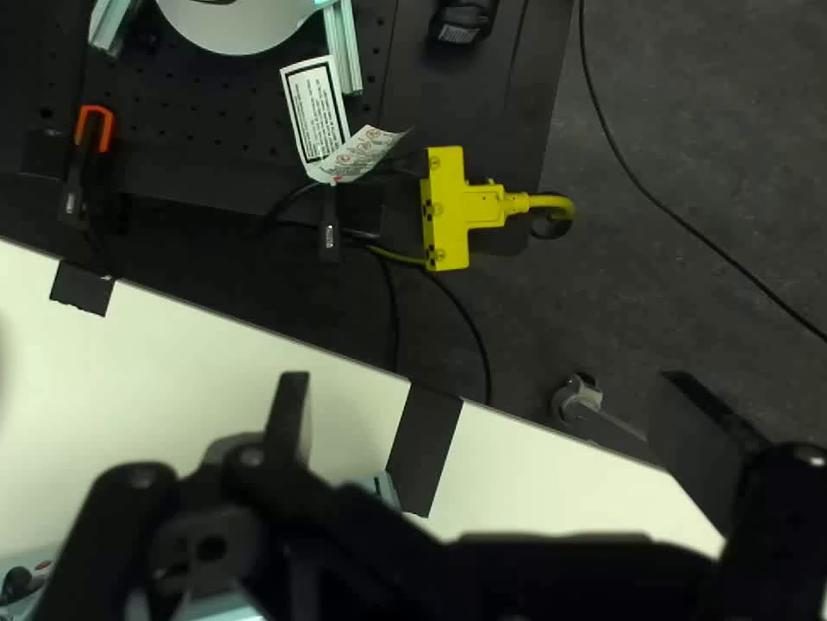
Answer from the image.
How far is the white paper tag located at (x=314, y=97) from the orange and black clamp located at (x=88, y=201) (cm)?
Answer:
22
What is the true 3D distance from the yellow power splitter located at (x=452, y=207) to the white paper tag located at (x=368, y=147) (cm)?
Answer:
11
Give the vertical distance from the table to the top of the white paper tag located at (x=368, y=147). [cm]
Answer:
9
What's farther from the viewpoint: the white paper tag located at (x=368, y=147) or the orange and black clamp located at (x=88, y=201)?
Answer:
orange and black clamp
